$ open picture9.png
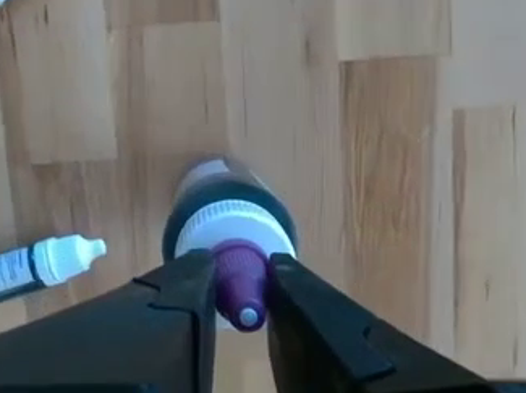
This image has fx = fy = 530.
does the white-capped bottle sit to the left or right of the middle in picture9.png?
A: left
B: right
A: left
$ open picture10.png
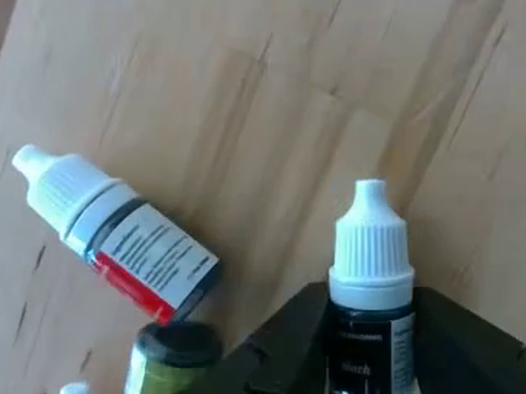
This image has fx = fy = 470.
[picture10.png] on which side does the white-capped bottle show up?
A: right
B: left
B: left
